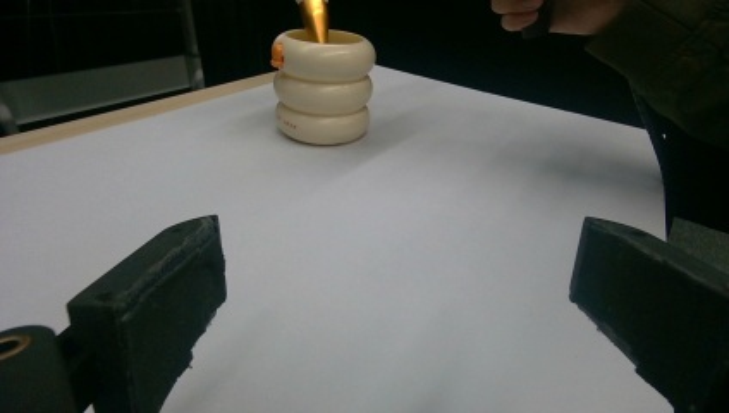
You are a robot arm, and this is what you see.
I need the width of the cup. In m, please. Answer in a sentence.
It's about 0.098 metres across.
